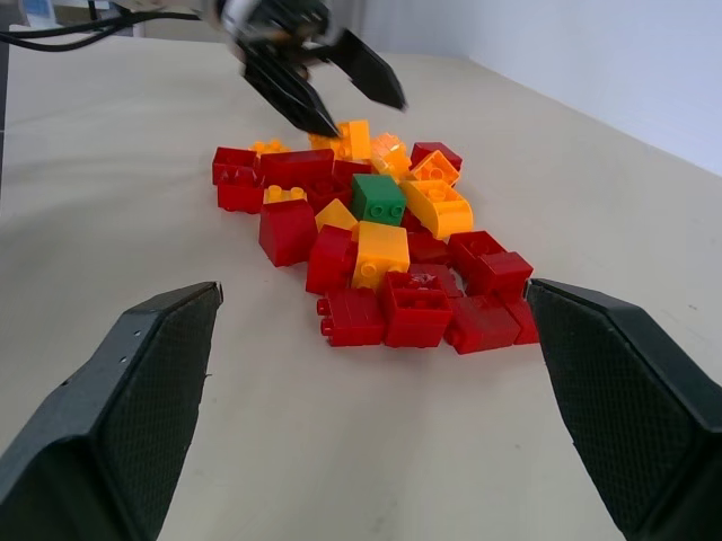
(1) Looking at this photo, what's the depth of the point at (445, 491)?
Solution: 0.180 meters
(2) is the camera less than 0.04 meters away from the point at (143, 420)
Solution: No
